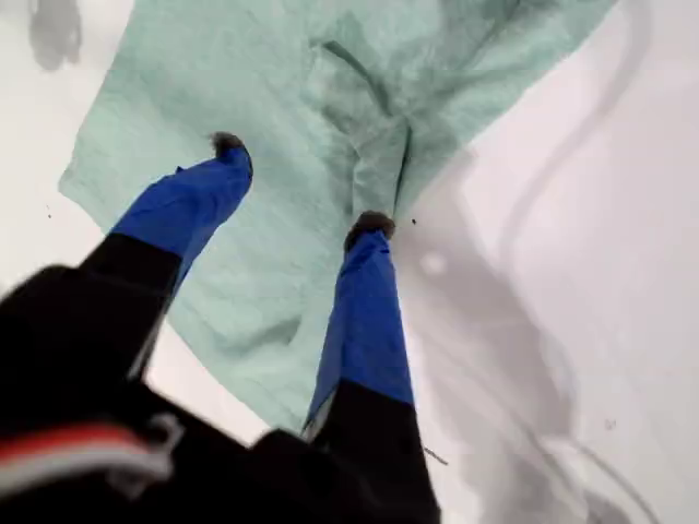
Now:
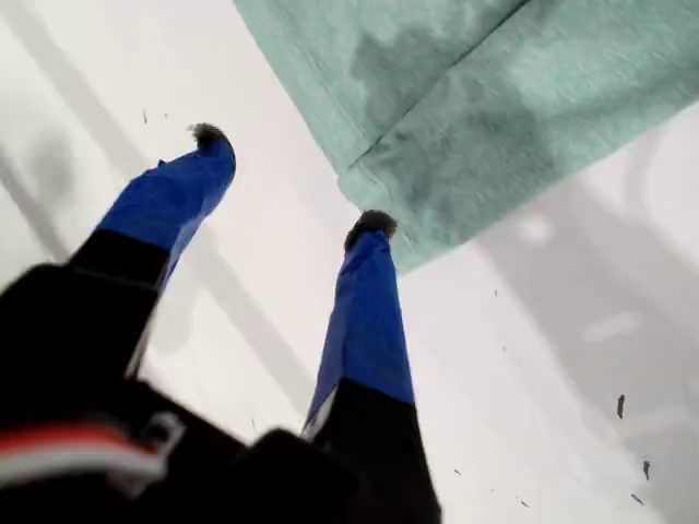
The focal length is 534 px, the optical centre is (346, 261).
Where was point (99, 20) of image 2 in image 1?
[16, 248]
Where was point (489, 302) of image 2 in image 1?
[281, 367]
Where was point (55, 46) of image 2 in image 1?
out of view
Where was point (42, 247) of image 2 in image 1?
out of view
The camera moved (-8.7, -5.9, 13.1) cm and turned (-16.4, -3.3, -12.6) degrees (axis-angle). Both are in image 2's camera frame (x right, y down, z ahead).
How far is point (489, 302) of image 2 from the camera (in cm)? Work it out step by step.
In image 1: (281, 367)
Lens distortion: small
With the camera's turn undone = (281, 367) rotated by (16.4, 3.3, 12.6) degrees = (308, 201)
Parallax in x = 308 − 489 = -181 px
Pixels from centre = 308 − 346 = -38 px
Depth = (focal length × move right − pixels from centre × move ahead) / parallax = (534 × (-8.7) − (-38) × 13.1) / (-181) = (-4645.8 − (-497.8)) / (-181) = -4148 / (-181) = 22.9 cm
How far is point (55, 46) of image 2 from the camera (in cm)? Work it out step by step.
In image 1: out of view, so can't triangulate
Estimated depth ≈ 33.0 cm
